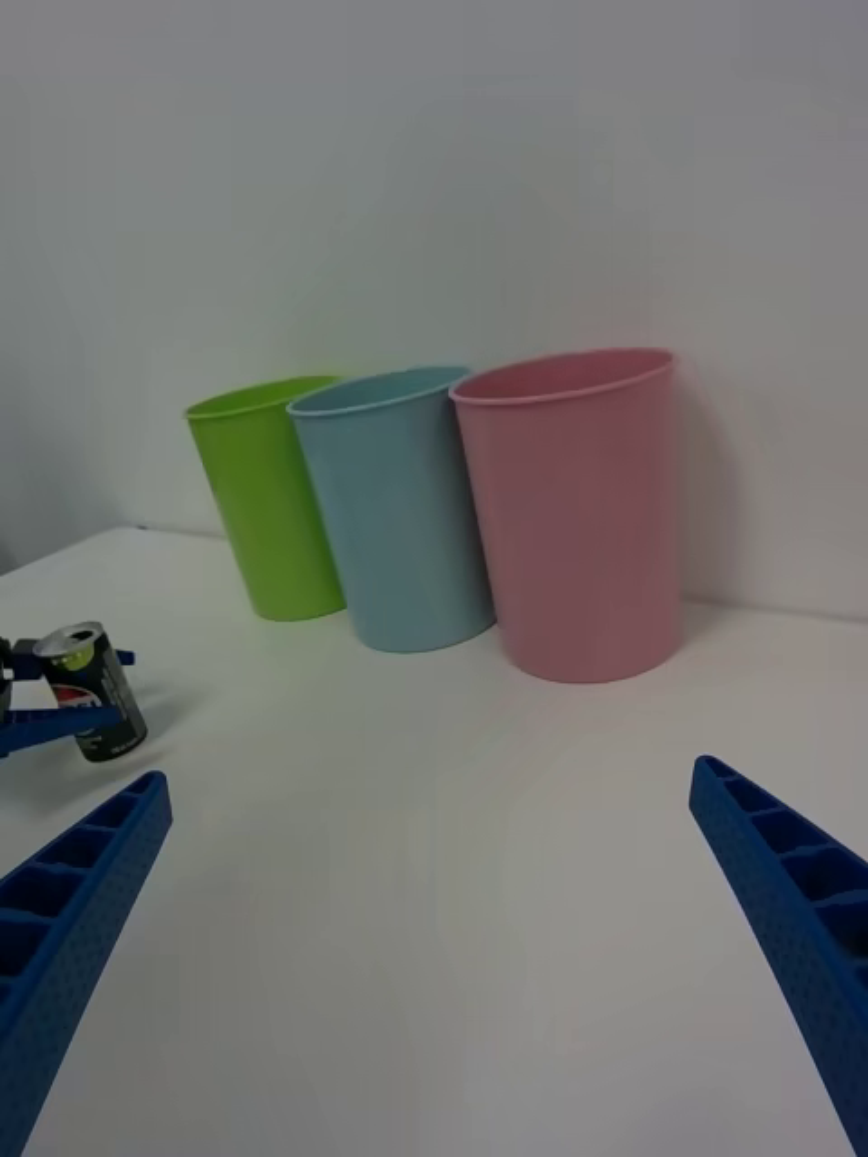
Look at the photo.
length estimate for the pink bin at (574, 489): 24.7 cm
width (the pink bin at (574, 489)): 13.4 cm
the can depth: 53.0 cm
